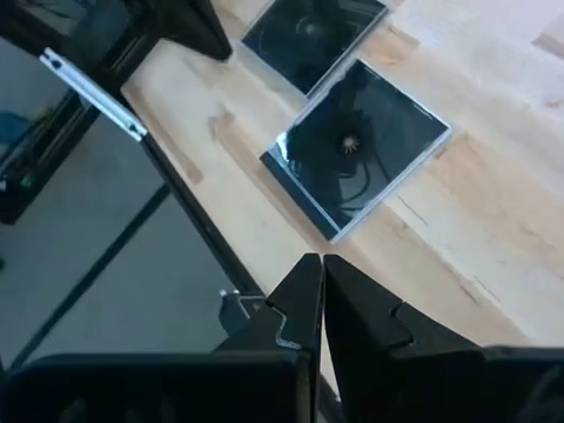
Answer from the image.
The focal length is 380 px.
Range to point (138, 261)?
5.3 ft.

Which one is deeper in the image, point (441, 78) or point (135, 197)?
Point (135, 197).

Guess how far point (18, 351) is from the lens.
6.1 ft.

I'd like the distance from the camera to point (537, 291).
0.9 ft.

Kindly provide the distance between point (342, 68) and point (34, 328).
6.7 ft.

